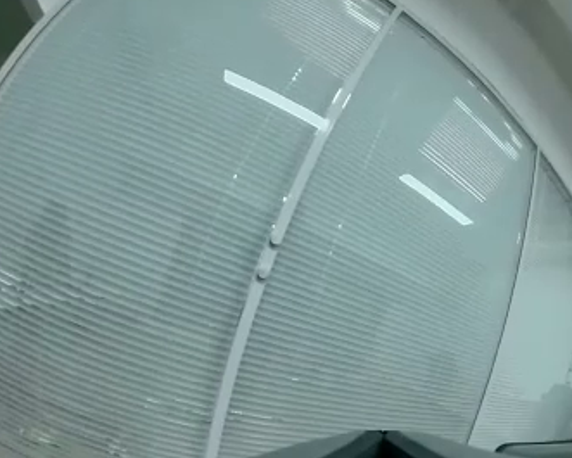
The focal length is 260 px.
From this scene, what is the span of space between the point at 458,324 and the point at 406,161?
28.34 inches

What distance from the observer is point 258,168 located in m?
0.839

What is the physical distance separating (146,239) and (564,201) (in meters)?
2.413

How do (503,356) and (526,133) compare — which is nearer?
(503,356)

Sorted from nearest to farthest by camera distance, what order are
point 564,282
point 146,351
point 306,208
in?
point 146,351 → point 306,208 → point 564,282

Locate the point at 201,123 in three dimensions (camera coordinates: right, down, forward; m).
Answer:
(-0.260, -0.317, 0.826)

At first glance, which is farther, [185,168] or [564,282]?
[564,282]

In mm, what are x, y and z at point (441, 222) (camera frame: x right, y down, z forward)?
(615, -55, 943)

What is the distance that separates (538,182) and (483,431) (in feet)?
5.158

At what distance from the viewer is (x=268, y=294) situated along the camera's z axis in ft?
2.529

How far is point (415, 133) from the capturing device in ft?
3.242

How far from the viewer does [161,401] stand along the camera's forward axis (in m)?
0.649

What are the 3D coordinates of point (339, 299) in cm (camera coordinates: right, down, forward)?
(16.5, 22.4, 80.5)

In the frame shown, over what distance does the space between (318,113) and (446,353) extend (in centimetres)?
105.6

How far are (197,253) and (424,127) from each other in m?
0.978

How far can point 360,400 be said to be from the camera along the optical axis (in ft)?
2.445

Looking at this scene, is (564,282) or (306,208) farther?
(564,282)

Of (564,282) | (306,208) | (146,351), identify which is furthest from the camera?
(564,282)

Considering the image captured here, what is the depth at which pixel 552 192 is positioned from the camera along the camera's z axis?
47.21 inches

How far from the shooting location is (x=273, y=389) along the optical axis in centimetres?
70.9

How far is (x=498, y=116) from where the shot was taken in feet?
3.813

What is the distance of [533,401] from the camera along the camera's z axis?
900 mm

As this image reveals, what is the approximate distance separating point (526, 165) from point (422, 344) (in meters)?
1.310
